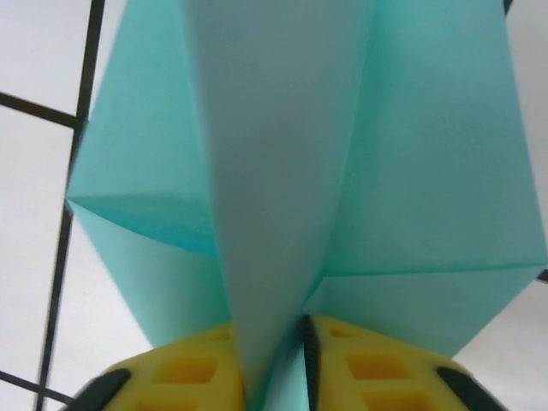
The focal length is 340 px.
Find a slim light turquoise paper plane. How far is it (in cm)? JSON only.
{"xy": [289, 158], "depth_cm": 6.4}
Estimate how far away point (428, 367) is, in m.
0.06
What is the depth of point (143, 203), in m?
0.07
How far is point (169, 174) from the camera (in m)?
0.07
